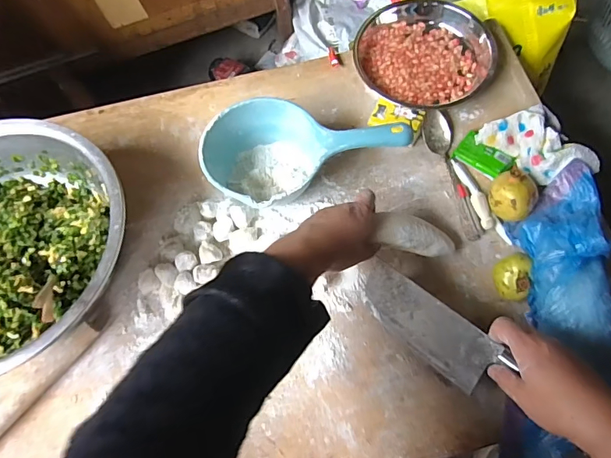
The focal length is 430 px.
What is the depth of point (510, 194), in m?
0.534
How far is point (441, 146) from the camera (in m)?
0.592
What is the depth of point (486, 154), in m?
0.594
